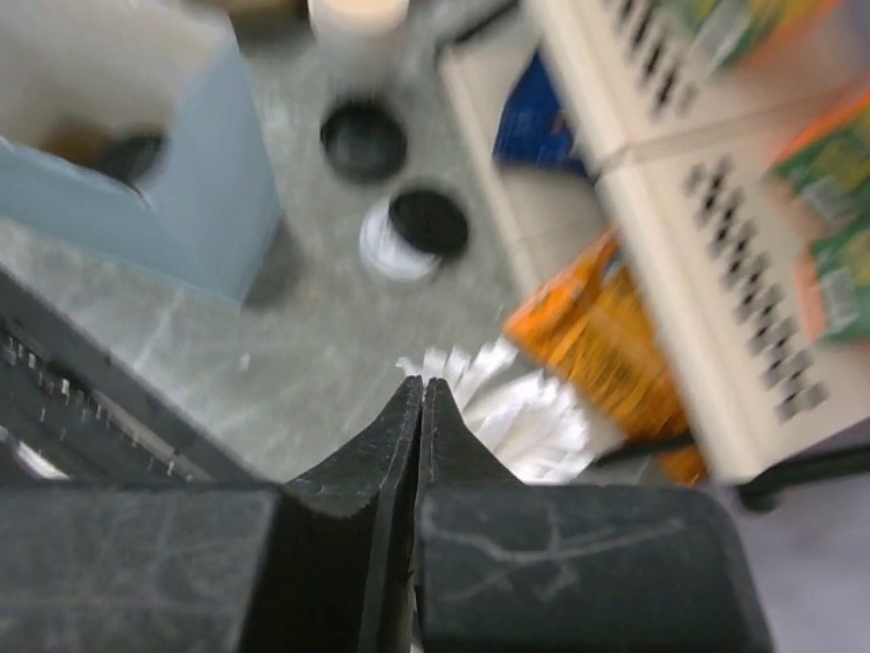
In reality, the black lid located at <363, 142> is 88 millimetres wide.
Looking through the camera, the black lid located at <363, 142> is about 567 millimetres away.
